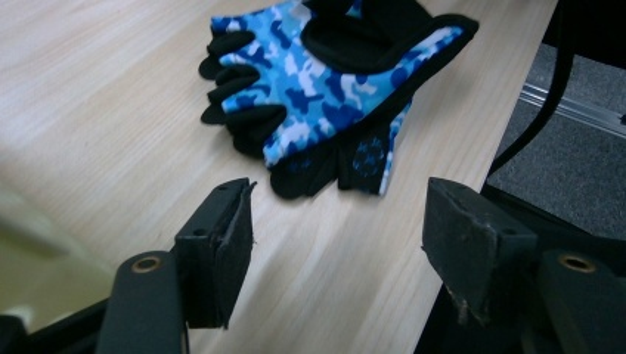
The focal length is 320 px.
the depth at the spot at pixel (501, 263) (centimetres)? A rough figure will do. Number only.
7

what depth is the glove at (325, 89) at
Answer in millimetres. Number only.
140

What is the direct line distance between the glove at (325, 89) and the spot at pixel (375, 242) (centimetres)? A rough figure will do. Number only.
7

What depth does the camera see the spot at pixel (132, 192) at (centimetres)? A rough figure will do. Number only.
14

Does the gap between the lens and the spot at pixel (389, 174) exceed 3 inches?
yes

